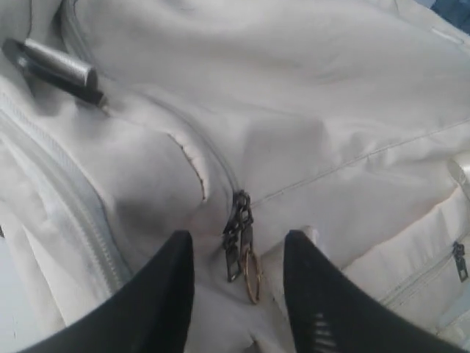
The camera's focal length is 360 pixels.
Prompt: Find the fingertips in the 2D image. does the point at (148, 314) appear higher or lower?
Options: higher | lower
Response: lower

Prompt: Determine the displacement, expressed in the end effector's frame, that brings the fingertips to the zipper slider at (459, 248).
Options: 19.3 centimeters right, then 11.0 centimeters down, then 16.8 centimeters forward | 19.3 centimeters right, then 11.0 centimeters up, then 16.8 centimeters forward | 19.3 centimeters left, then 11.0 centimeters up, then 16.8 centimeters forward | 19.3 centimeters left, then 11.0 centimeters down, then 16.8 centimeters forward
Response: 19.3 centimeters right, then 11.0 centimeters down, then 16.8 centimeters forward

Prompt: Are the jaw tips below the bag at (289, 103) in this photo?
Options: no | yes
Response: yes

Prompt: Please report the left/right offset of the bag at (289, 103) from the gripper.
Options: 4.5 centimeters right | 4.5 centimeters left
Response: 4.5 centimeters right

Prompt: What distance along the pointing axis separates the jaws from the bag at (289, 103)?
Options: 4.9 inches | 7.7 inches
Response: 7.7 inches

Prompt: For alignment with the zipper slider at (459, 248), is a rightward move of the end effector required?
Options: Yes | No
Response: Yes

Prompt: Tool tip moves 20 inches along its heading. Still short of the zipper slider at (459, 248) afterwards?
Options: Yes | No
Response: No

